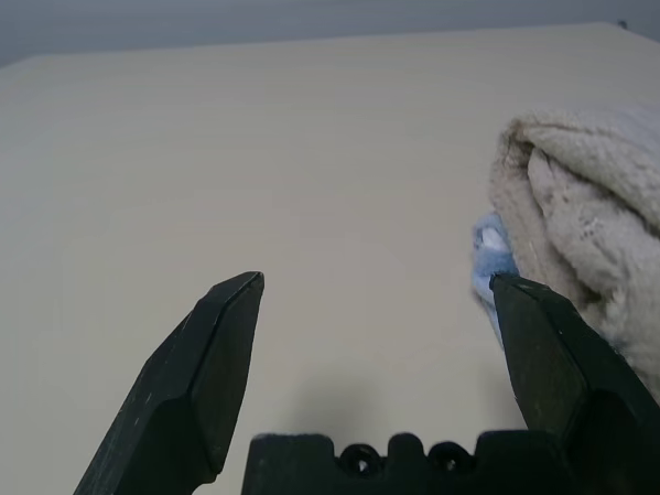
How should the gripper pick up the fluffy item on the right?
Pinch a raised fold and lift

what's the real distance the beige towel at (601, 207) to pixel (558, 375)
7.3 cm.

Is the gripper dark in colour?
Yes, it's black

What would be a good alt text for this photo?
An open black gripper over a pale surface, with a fluffy beige cloth and a bit of blue fabric on the right.

